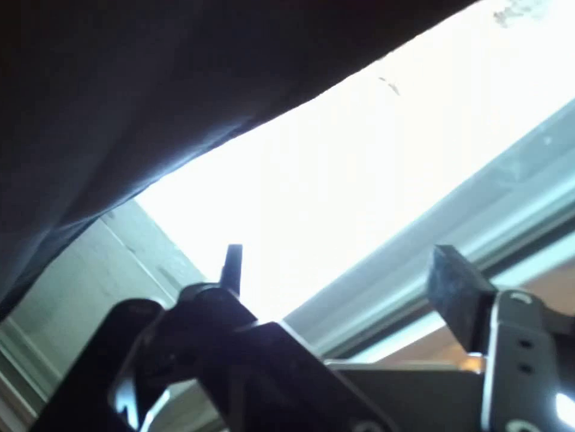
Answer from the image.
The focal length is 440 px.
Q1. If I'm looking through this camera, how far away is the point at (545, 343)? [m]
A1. The depth is 0.098 metres.

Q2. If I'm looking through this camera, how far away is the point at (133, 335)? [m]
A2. The depth is 0.100 metres.

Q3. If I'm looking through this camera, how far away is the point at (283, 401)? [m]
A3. The depth is 0.080 metres.

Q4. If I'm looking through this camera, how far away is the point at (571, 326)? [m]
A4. The depth is 0.122 metres.

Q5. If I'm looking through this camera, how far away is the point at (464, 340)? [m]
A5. The depth is 0.140 metres.

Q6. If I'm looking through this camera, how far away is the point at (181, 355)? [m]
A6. The depth is 0.113 metres.

